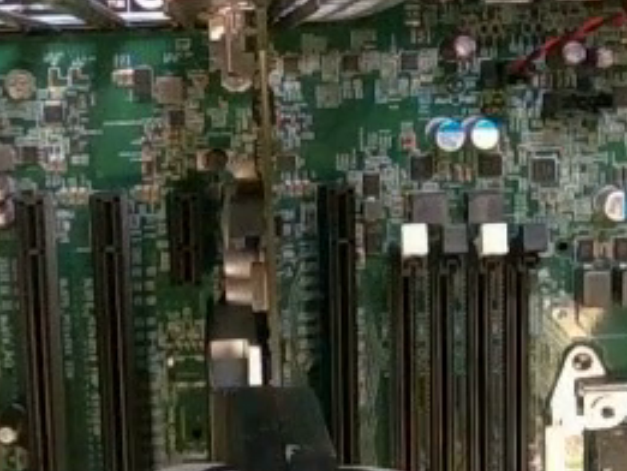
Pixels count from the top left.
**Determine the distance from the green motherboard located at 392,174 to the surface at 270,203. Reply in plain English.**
Going straight from the green motherboard located at 392,174 to the surface at 270,203 covers 8.0 centimetres.

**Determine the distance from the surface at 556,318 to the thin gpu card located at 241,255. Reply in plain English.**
Going straight from the surface at 556,318 to the thin gpu card located at 241,255 covers 11.2 centimetres.

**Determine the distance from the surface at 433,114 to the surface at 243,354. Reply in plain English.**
Going straight from the surface at 433,114 to the surface at 243,354 covers 10.0 centimetres.

